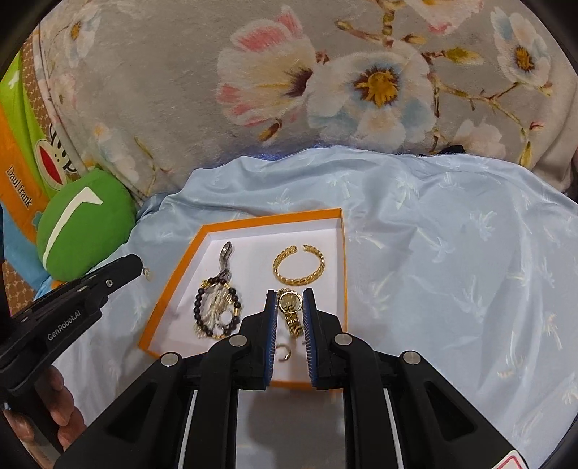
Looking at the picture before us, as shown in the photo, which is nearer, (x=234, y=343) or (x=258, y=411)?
(x=234, y=343)

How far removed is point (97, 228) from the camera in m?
0.40

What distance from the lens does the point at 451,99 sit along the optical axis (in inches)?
9.37

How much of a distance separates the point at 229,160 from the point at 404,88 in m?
0.35

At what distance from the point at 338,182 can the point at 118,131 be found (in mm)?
486

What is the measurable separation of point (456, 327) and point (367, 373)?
15.9cm

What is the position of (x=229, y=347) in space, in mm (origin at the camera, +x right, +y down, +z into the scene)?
(-22, 38, 74)

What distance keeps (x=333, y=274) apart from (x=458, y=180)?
242 mm

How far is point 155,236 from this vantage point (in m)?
0.39

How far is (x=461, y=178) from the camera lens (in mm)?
257

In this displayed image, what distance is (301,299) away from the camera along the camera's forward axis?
0.21 metres

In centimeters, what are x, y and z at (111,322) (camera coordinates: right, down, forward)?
(-27.5, 12.2, 24.6)

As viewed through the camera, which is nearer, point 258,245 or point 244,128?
point 258,245

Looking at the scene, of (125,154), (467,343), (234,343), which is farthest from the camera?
(125,154)

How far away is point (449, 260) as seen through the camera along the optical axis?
199mm

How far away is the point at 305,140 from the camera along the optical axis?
363mm

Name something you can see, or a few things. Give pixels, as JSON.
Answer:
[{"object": "small silvery ring", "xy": [283, 352]}, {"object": "dark bead bracelet", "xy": [217, 310]}, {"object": "gold cuff bracelet", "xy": [299, 264]}, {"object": "gold ring", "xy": [289, 302]}]

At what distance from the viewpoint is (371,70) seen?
0.775 ft
